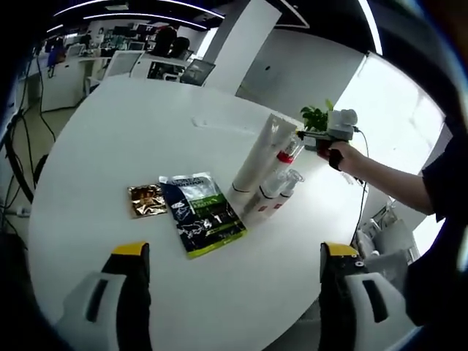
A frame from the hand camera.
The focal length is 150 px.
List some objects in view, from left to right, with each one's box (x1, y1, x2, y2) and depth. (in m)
- shiny brown packet: [128, 184, 167, 218], 0.224 m
- blue green packet: [159, 173, 246, 258], 0.248 m
- office chair: [163, 59, 216, 86], 1.746 m
- white tube: [233, 114, 297, 192], 0.228 m
- clear bottle: [241, 172, 288, 227], 0.262 m
- clear bottle: [265, 170, 304, 216], 0.248 m
- clear bottle: [267, 134, 304, 175], 0.269 m
- green potted plant: [301, 99, 333, 132], 0.914 m

